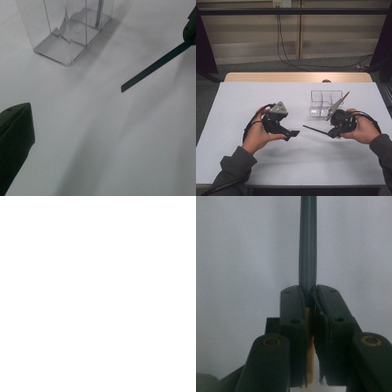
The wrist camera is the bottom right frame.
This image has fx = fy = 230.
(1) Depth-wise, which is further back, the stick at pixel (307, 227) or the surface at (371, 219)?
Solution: surface at (371, 219)
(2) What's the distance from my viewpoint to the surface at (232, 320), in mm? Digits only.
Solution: 155
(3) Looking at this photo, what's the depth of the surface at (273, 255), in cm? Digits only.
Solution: 15.6
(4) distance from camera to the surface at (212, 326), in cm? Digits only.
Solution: 15.4
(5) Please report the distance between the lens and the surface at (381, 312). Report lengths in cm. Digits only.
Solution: 15.6
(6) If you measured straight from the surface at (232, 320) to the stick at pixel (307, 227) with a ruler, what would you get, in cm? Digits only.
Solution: 8.9
